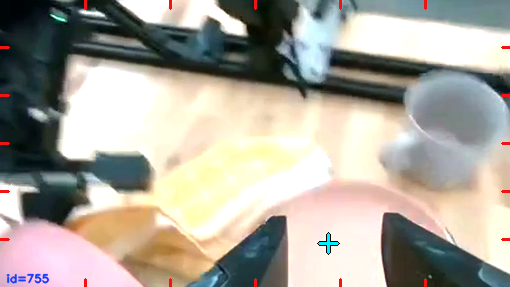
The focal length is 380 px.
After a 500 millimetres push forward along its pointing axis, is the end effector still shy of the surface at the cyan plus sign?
No.
